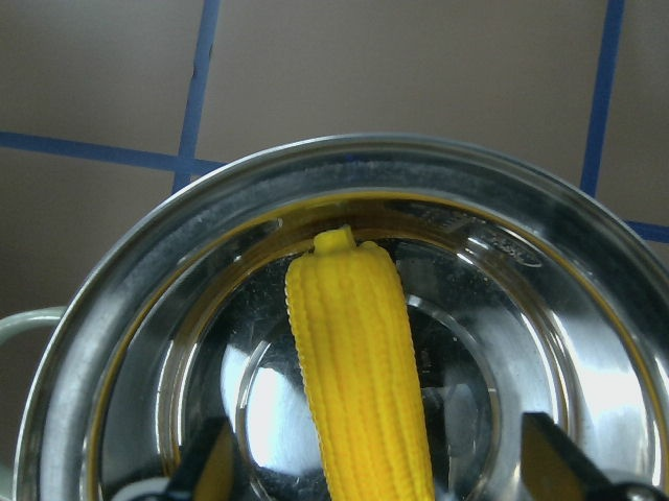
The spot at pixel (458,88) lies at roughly 0.289 m from the camera.
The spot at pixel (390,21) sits 0.291 m from the camera.
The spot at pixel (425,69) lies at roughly 0.290 m from the camera.
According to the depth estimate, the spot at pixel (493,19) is 0.289 m from the camera.
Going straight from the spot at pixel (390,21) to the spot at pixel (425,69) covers 0.036 m.
